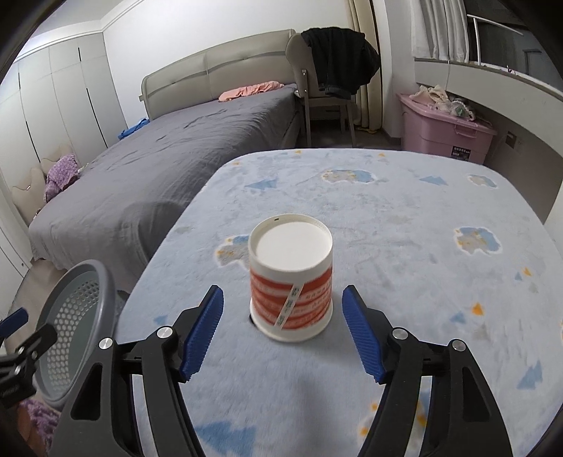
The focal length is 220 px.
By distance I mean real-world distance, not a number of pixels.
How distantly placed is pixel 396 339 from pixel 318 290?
6.9 centimetres

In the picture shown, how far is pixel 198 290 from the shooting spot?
0.718ft

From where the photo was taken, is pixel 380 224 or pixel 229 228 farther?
pixel 229 228

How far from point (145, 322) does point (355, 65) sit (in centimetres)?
139.2

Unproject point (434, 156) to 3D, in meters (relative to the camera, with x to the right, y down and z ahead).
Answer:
(0.335, -0.183, 0.366)

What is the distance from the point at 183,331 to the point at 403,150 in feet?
5.576

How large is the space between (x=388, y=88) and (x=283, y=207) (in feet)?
5.619

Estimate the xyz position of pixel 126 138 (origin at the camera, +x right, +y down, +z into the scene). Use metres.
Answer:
(-1.482, -0.961, 1.488)

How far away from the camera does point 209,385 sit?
143 mm

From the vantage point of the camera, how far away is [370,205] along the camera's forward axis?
0.276 m

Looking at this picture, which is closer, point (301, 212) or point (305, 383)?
point (305, 383)

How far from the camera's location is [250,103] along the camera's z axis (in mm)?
1054

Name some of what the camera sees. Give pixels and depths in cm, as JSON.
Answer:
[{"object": "blanket", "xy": [404, 229], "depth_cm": 23.7}, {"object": "paper cup", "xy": [291, 280], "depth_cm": 12.1}]

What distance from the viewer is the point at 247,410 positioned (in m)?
0.127

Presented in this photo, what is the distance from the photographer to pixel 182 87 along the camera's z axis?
5.711ft

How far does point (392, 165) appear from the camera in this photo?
1.152 feet

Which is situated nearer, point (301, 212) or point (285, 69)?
point (301, 212)

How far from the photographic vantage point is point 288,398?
0.132 m
